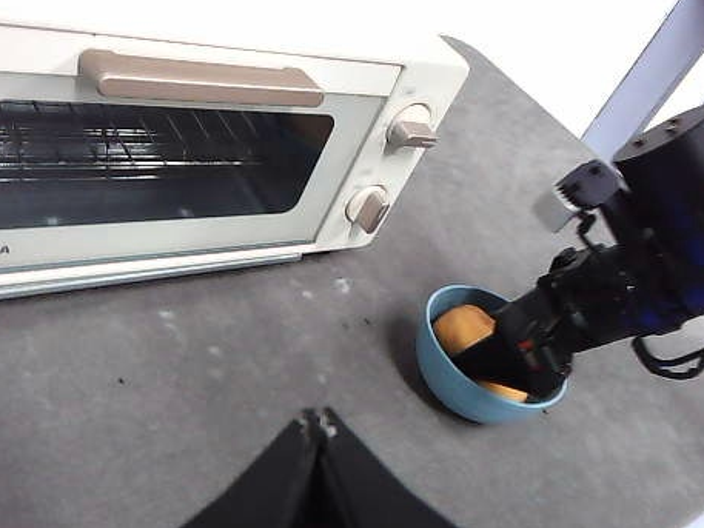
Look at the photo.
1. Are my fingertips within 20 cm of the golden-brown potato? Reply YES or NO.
NO.
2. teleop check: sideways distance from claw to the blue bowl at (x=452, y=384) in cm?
Right by 9.7 cm.
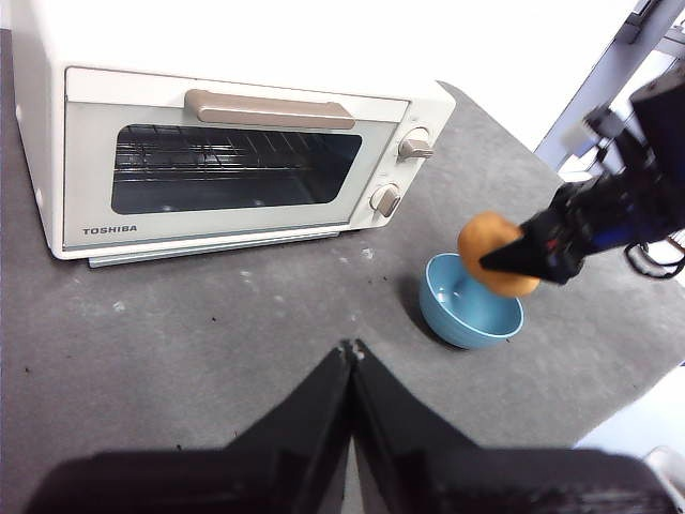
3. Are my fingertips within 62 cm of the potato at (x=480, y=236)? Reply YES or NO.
YES.
